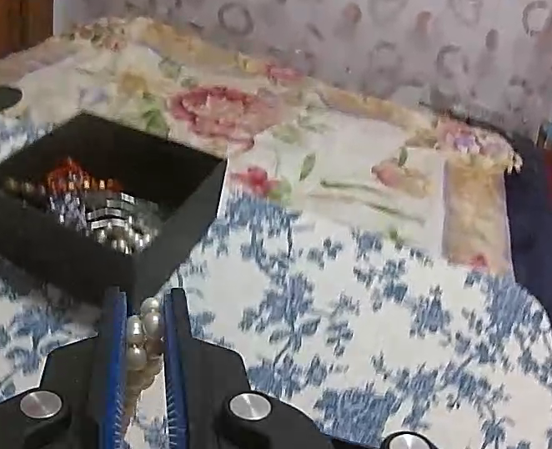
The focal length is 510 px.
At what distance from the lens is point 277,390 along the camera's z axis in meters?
0.287

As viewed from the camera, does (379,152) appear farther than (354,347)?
Yes

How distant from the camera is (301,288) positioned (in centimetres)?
36.1

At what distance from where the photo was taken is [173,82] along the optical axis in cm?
127.3

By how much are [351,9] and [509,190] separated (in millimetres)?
1135

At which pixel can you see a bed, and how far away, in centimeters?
[314, 133], 120.4 centimeters

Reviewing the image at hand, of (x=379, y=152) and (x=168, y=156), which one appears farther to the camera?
(x=379, y=152)

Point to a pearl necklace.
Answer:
[143,350]

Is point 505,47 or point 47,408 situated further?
point 505,47

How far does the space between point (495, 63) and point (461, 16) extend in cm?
23.7

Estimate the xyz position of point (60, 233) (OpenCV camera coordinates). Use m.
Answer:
(-0.123, 0.006, 0.277)

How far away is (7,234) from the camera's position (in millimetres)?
297

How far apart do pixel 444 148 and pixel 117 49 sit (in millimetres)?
908

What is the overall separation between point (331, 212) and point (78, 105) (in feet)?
1.897

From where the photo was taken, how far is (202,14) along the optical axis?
2.094m

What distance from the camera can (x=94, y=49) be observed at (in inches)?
49.37

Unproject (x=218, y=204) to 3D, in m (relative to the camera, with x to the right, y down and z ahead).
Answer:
(-0.043, -0.015, 0.383)

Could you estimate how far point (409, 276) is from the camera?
397 mm

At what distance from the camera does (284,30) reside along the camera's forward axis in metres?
2.064
